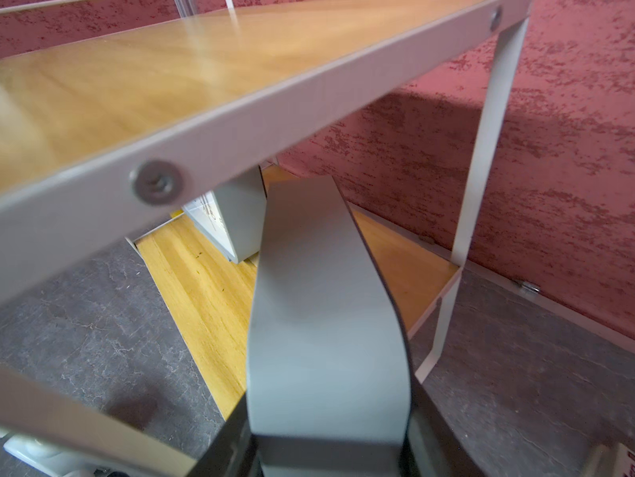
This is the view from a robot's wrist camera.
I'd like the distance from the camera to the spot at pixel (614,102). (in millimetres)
225 millimetres
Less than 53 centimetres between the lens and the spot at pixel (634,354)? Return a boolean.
true
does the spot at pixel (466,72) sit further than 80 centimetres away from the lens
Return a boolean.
false
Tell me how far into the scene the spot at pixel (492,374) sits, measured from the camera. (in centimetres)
30.6 centimetres
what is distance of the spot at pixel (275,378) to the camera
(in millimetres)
65 millimetres
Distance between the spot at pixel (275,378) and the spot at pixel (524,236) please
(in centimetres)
41.8 centimetres
